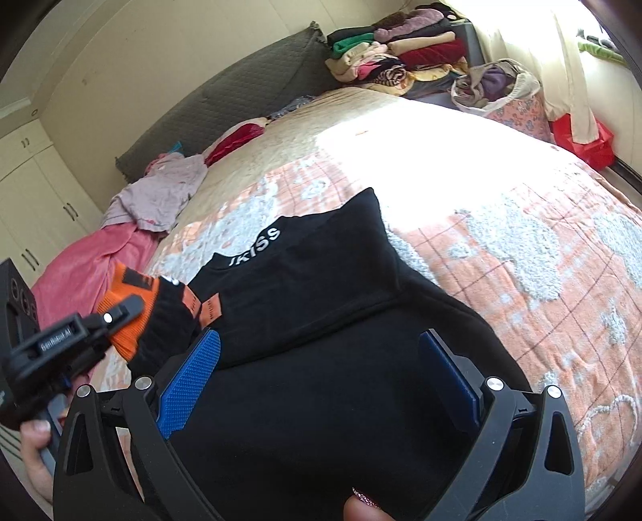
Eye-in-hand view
(1) What is the distance between the camera and the surface at <502, 109>? Give it in centimetres. Roughly is fine. Write numbers in words.
Solution: seventy-nine centimetres
(2) Find the distance between the surface at <502, 109> and the surface at <387, 158>. Give it in centimetres. Roughly is fine. Write numbers in words.
Solution: one hundred five centimetres
(3) Depth difference? the surface at <378, 85> vs. the surface at <232, 186>. Give it in centimetres. Roughly is fine. Write numbers in words.
Solution: forty-one centimetres
(4) Estimate the real-world distance between the surface at <308, 421> and the surface at <378, 85>. Give it in centimetres. Roughly is fine. Write numbers in words.
Solution: one hundred sixty centimetres
(5) Less than 50 centimetres between the lens and the surface at <283, 370>? (yes/no)
Solution: yes
